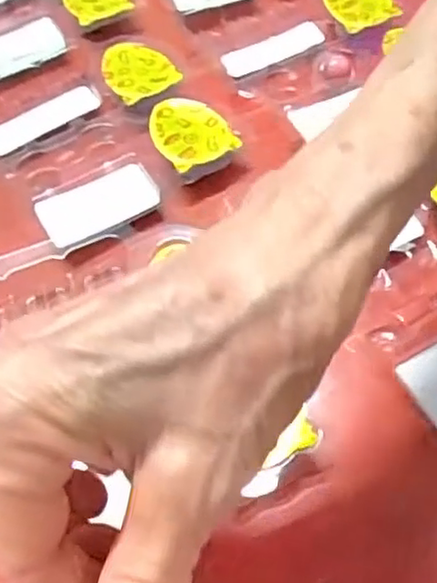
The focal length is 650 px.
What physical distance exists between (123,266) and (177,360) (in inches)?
7.68

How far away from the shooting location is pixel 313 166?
0.154 m

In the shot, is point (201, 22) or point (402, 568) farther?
point (201, 22)

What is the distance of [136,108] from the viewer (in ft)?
1.203

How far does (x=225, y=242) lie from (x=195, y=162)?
19.6 cm

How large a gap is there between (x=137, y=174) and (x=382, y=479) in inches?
7.58

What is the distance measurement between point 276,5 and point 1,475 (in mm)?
371

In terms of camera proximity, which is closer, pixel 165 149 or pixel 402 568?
pixel 402 568

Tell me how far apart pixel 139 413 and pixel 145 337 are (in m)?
0.016

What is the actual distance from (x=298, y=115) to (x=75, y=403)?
252 mm

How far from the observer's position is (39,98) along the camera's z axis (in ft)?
1.331

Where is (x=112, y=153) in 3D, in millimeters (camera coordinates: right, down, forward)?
(-59, -77, 361)

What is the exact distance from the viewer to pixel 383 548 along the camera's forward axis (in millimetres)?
239

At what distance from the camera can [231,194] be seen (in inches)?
13.50

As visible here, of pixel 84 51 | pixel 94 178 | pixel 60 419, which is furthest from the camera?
pixel 84 51

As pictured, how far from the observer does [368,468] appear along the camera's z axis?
9.97 inches

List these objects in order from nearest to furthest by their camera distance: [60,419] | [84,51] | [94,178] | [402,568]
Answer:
[60,419]
[402,568]
[94,178]
[84,51]

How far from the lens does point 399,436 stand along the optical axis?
0.256m

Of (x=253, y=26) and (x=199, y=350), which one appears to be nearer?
(x=199, y=350)

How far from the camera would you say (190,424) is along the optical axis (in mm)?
138

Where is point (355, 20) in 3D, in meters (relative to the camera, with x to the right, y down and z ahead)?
(0.084, -0.166, 0.385)

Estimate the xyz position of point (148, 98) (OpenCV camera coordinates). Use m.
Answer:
(-0.040, -0.110, 0.365)

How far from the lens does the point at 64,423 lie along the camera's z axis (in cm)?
13.6
